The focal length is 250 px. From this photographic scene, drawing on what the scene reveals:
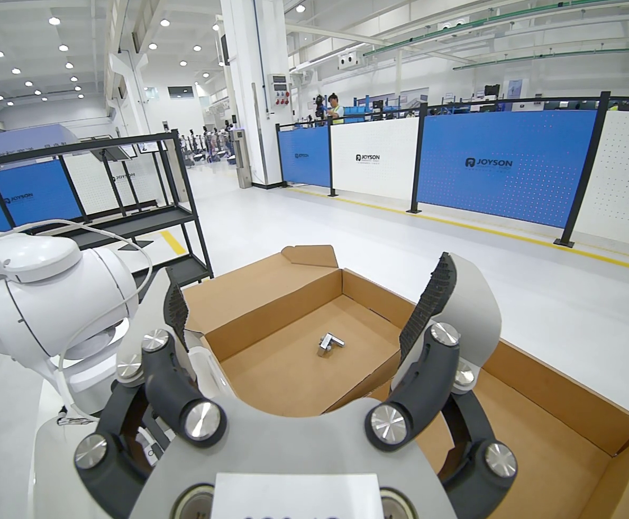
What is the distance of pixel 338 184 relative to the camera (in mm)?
3391

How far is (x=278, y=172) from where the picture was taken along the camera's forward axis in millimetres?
4118

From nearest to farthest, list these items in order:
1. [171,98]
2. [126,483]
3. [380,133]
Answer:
1. [126,483]
2. [380,133]
3. [171,98]

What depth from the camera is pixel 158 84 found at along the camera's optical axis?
460.3 cm

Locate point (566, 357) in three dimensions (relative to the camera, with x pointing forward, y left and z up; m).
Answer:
(1.173, -1.165, -0.460)

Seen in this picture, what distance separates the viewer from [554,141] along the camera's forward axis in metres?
1.793

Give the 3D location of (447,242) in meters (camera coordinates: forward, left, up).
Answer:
(2.261, -1.120, 0.131)

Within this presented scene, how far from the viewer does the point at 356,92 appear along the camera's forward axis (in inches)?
207.18

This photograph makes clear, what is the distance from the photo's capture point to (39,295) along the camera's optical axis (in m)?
0.176

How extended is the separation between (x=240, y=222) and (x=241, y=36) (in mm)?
2418

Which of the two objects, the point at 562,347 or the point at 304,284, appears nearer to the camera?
the point at 304,284

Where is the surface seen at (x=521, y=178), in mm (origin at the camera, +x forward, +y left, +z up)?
(2018, -1633, 638)

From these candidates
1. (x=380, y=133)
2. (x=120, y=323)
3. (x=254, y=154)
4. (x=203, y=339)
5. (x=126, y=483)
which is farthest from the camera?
(x=254, y=154)

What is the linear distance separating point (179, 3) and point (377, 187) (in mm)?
4299

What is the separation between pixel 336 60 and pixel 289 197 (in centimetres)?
348.8

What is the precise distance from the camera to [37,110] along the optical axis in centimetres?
422.9

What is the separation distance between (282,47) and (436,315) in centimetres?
434.2

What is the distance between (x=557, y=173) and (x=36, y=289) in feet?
8.828

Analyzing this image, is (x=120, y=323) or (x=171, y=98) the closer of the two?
(x=120, y=323)

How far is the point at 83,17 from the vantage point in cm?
347.4

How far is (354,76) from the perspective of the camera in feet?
16.875

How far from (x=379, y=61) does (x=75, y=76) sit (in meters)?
5.867
